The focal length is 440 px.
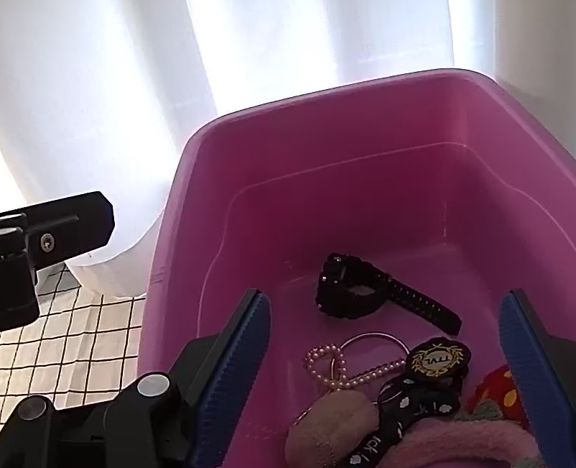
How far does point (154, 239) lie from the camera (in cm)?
48.7

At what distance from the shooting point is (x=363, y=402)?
0.973 feet

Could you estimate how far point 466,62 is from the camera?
0.355 meters

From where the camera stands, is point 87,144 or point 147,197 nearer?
point 87,144

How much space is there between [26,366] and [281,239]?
0.368 m

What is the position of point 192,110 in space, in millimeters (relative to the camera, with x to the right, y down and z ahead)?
(-84, -102, 364)

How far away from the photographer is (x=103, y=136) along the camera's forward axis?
404 mm

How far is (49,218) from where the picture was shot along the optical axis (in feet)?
0.407

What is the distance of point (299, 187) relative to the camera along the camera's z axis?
397 millimetres

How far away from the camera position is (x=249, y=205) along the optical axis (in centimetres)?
39.8

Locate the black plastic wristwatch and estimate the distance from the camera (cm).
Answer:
[375,293], 39.6 cm

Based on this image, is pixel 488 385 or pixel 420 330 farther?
pixel 420 330

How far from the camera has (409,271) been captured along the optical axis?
1.408 ft

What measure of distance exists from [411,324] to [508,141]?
186 mm

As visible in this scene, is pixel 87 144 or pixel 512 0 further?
pixel 87 144

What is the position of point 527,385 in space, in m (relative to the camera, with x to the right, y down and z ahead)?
(0.053, 0.036, 0.087)

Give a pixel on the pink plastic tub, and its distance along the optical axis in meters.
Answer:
[574,245], 0.222 meters

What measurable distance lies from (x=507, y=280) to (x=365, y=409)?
157 millimetres

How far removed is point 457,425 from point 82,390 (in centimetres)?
37.3
